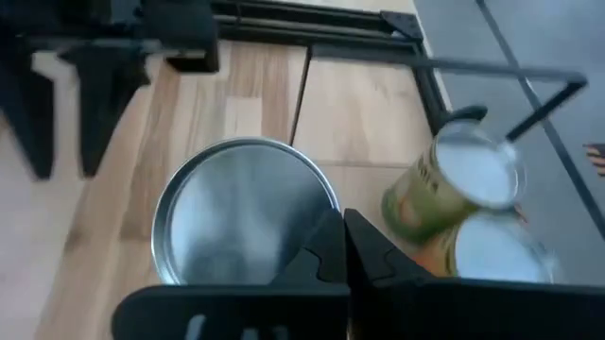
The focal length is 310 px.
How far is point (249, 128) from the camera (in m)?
0.366
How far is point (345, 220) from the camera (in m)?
0.096
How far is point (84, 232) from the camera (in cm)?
28.1
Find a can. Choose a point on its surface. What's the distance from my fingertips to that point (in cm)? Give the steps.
Where the fingertips would meet: at (336, 225), depth ≈ 10.9 cm
Can: at (465, 178), depth ≈ 20.6 cm
Forward = object depth - fingertip depth = 20.6 - 10.9 = 9.7 cm
Right of the fingertips ≈ 9.6 cm
Down from the fingertips ≈ -1.5 cm
Total distance = sqrt(forward^2 + right^2 + down^2) = sqrt(9.7^2 + 9.6^2 + (-1.5)^2) = 13.7 cm
